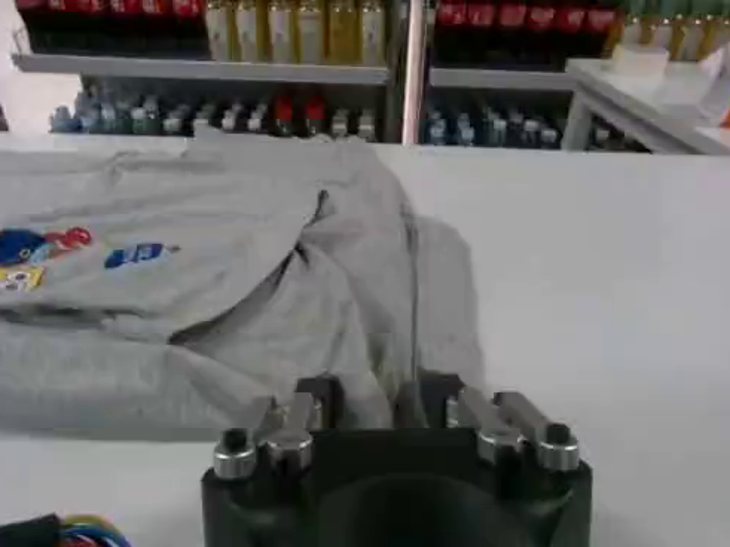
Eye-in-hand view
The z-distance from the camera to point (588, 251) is 360 mm.
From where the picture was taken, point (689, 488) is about 203 mm away.
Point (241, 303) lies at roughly 288 mm from the camera.
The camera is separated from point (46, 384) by 226 mm.
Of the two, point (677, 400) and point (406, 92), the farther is point (406, 92).
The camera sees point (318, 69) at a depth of 1170 mm.
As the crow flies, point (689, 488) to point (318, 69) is 1150 mm.
